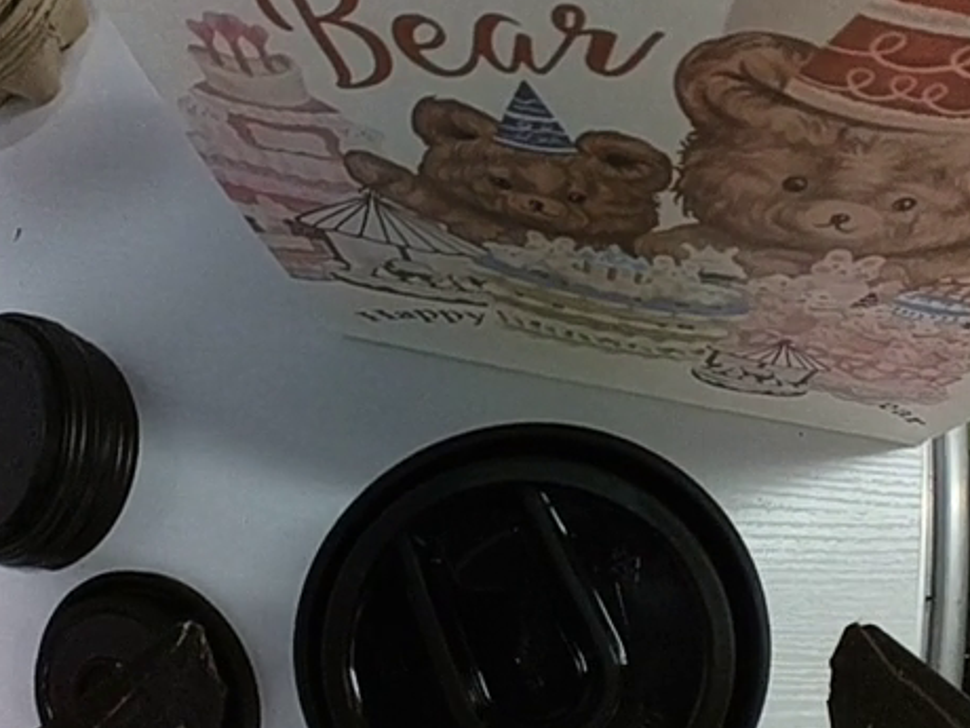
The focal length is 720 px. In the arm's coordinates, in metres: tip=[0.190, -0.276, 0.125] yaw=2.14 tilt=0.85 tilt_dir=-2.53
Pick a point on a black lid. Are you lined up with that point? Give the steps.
Black lid: at (534, 646)
Spot straight below the gripper: (533, 669)
Error right in the image ≈ 0.000 m
Error up in the image ≈ 0.004 m
Image right, in the arm's axes = (cos(yaw), sin(yaw)) = (cos(2.14), sin(2.14)) = (-0.539, 0.842)
Image up, in the arm's axes = (-sin(yaw), cos(yaw)) = (-0.842, -0.539)
Move = error right * image right + error up * image up = 0.000 * (-0.539, 0.842) + 0.004 * (-0.842, -0.539) = (-0.003, -0.002) m
Target = tip + move = (0.190, -0.276) + (-0.003, -0.002) = (0.187, -0.278) m
Length of the move = sqrt((-0.003)^2 + (-0.002)^2) = 0.004 m
Lined up (within 0.02 m)? 0.004 < 0.02, so yes
